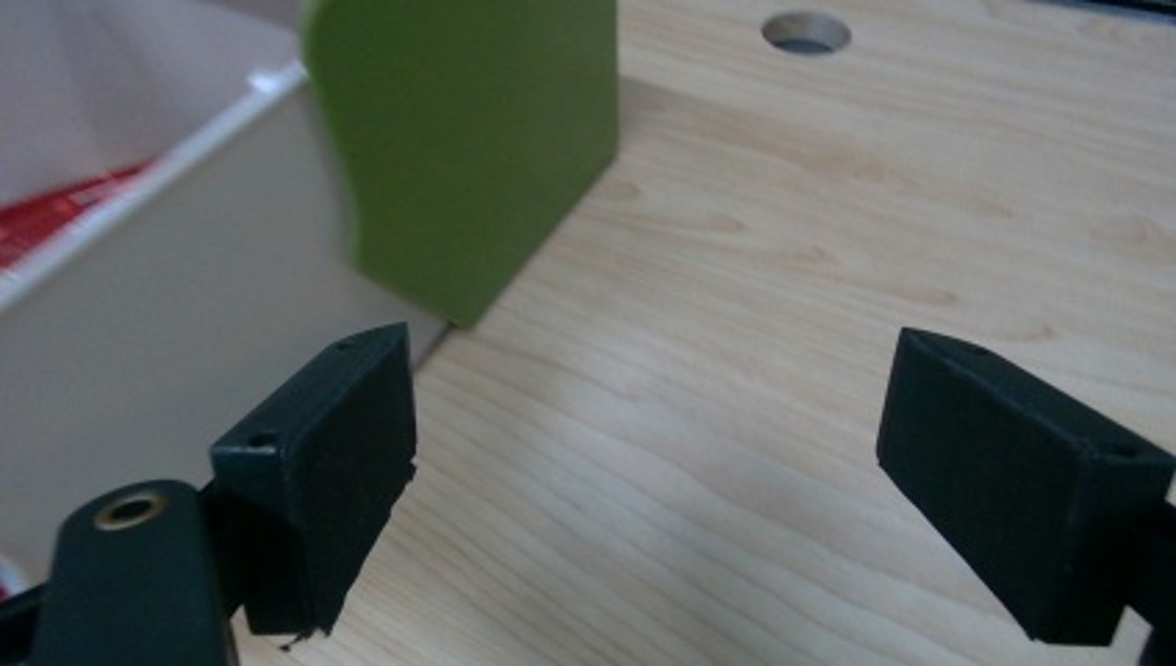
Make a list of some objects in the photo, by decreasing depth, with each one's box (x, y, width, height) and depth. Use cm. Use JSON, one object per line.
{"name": "red plastic package", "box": [0, 164, 144, 105], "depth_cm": 18.4}
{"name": "white box", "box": [0, 0, 444, 580], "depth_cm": 12.2}

